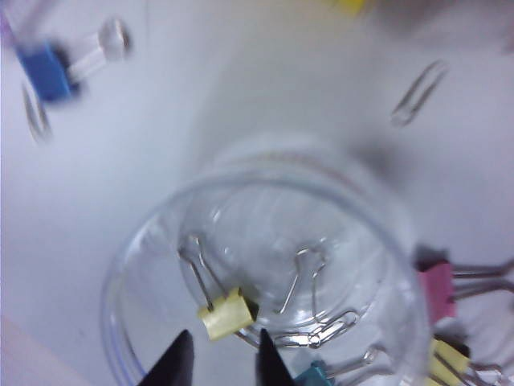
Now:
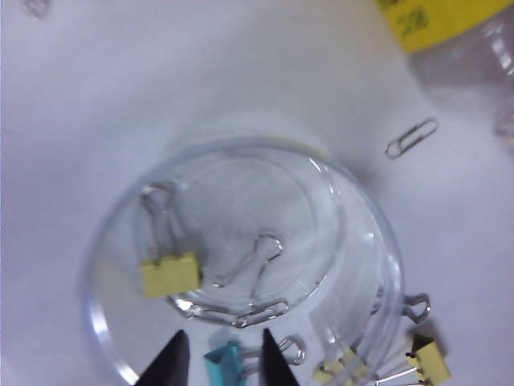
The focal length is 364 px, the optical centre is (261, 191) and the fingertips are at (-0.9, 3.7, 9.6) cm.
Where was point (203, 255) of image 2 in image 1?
[252, 287]
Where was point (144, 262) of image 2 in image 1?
[200, 309]
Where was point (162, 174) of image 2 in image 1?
[185, 224]
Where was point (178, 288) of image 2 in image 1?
[238, 325]
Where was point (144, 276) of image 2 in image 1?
[205, 321]
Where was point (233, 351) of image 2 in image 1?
[318, 371]
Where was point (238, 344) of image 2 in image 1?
[321, 364]
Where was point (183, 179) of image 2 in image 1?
[206, 222]
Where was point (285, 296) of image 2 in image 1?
[351, 304]
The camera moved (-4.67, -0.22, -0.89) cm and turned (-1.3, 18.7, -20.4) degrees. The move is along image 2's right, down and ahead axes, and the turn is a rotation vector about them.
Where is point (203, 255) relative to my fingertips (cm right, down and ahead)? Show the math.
Same point in image 1: (252, 287)
Lens distortion: small
Without the rotation = (252, 287) rotated by (1.3, -18.7, 20.4) degrees = (96, 254)
Shift in x = 96 - 203 = -107 px
Pixels from centre = 96 - 261 = -165 px
Depth = (focal length × move right - pixels from centre × move ahead) / shift = (364 × (-4.67) - (-165) × (-0.89)) / (-107) = (-1699.88 - 146.85) / (-107) = -1846.73 / (-107) = 17.3 cm
Right of the camera = (x - centre x) × depth / focal length = (203 - 261) × 17.3 / 364 = -2.8 cm
Down from the camera = (y - centre y) × depth / focal length = (255 - 191) × 17.3 / 364 = 3.0 cm
From the fingertips = (right, down, depth) - fingertips = (-2.8, 3.0, 17.3) - (-0.9, 3.7, 9.6) = (-1.9, -0.7, 7.7) cm
Is that point where the fingertips would close? no
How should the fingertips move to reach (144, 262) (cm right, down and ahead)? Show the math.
Same point in image 1: (200, 309)
Lens distortion: small
Without the rotation = (200, 309) rotated by (1.3, -18.7, 20.4) degrees = (26, 260)
Shift in x = 26 - 144 = -118 px
Pixels from centre = 26 - 261 = -235 px
Depth = (focal length × move right - pixels from centre × move ahead) / shift = (364 × (-4.67) - (-235) × (-0.89)) / (-118) = (-1699.88 - 209.15) / (-118) = -1909.03 / (-118) = 16.2 cm
Right of the camera = (x - centre x) × depth / focal length = (144 - 261) × 16.2 / 364 = -5.2 cm
Down from the camera = (y - centre y) × depth / focal length = (262 - 191) × 16.2 / 364 = 3.2 cm
From the fingertips = (right, down, depth) - fingertips = (-5.2, 3.2, 16.2) - (-0.9, 3.7, 9.6) = (-4.3, -0.5, 6.6) cm
Is that point where the fingertips would close? no
